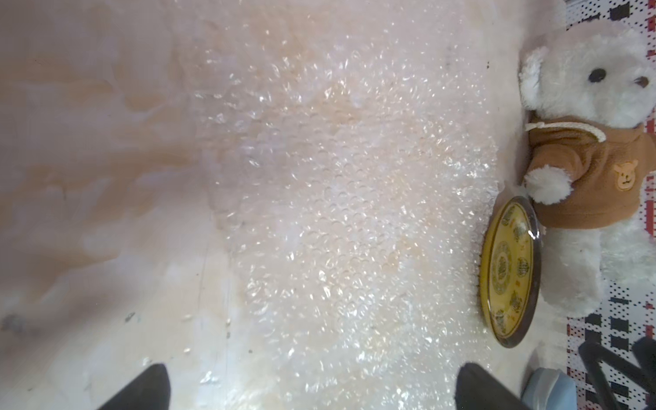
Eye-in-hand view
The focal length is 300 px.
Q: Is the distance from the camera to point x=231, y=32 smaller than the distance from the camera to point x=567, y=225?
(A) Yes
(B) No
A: A
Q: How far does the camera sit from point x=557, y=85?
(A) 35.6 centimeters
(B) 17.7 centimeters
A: A
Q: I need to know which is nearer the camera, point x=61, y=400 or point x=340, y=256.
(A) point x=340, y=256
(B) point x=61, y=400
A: B
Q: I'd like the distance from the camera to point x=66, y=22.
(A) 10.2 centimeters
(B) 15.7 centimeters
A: A
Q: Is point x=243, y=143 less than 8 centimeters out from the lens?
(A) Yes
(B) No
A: B
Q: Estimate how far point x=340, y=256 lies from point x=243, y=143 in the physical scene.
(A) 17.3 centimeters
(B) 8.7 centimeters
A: B
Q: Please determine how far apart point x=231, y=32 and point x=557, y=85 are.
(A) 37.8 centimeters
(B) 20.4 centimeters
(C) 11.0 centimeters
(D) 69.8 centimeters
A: A
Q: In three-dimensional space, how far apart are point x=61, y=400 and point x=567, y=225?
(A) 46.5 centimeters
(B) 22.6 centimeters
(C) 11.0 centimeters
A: A
